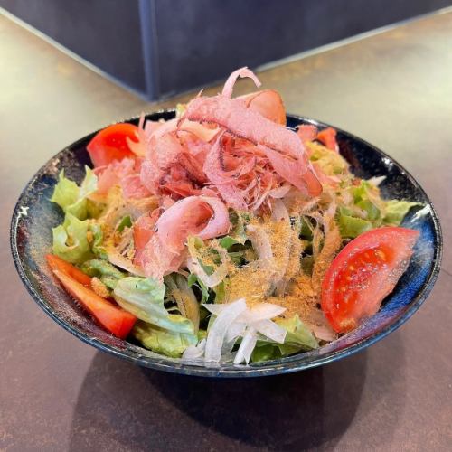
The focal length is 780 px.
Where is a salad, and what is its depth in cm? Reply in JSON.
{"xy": [226, 233], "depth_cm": 38.3}
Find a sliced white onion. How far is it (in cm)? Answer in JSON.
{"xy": [221, 329], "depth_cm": 36.4}
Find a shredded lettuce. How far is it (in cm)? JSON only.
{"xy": [149, 304], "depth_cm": 36.7}
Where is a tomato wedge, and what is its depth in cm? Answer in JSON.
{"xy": [365, 275], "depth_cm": 37.9}
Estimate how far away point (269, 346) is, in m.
0.371
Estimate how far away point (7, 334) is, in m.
0.444
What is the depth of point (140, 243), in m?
0.393
